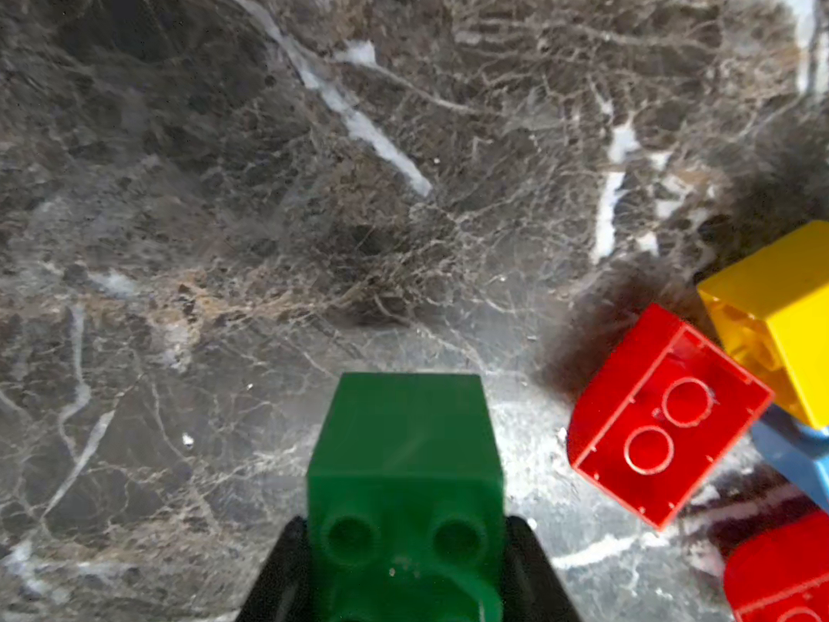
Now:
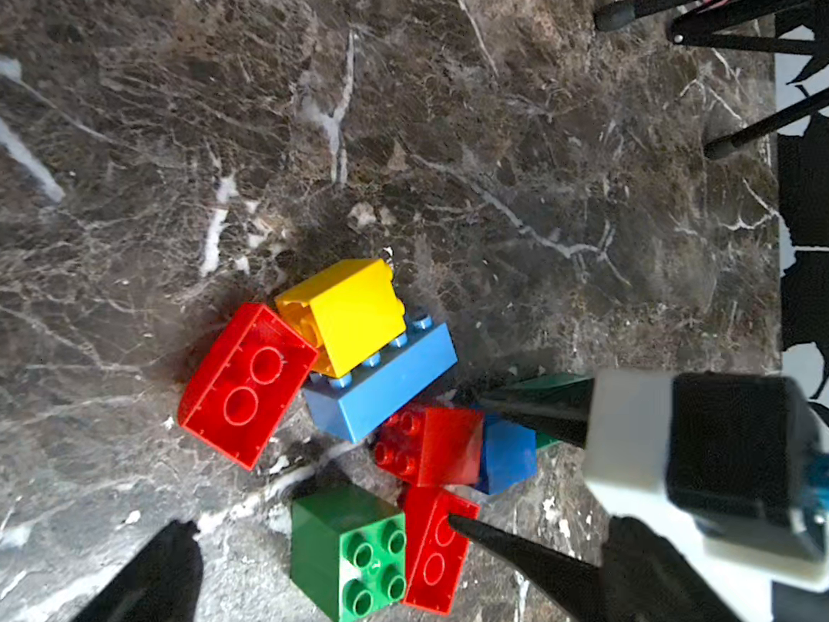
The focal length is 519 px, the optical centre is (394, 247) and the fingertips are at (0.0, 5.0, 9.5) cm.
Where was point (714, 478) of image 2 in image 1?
out of view
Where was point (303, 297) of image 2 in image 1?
[752, 302]
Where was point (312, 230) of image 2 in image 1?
[760, 179]
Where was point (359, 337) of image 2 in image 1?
out of view
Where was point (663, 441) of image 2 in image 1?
out of view
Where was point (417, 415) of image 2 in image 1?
out of view
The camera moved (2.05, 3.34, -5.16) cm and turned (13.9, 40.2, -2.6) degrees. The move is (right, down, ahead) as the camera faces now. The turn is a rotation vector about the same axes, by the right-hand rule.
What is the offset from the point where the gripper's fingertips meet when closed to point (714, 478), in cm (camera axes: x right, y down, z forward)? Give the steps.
Match in image 1: out of view, so can't triangulate
Estimated depth ≈ 11.3 cm
Right of the camera ≈ 7.0 cm
Down from the camera ≈ 4.7 cm
From the fingertips = (right, down, depth) - fingertips = (7.0, 4.7, 11.3) - (0.0, 5.0, 9.5) = (7.0, -0.3, 1.8) cm
Is that point where the fingertips would close? no
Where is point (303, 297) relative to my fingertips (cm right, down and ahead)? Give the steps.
Match in image 1: (752, 302)
Lens distortion: small
Without the rotation = (752, 302) rotated by (-13.9, -40.2, 2.6) degrees = (343, 425)
Parallax in y = 425 - 297 = 128 px
Pixels from centre = 425 - 247 = 178 px
Depth = (focal length × move down - pixels from centre × move ahead) / parallax = (519 × 3.34 - 178 × (-5.16)) / 128 = (1733.46 - (-918.48)) / 128 = 2651.94 / 128 = 20.7 cm
Right of the camera = (x - centre x) × depth / focal length = (303 - 394) × 20.7 / 519 = -3.6 cm
Down from the camera = (y - centre y) × depth / focal length = (297 - 247) × 20.7 / 519 = 2.0 cm
From the fingertips = (right, down, depth) - fingertips = (-3.6, 2.0, 20.7) - (0.0, 5.0, 9.5) = (-3.6, -3.0, 11.2) cm
Is that point where the fingertips would close? no
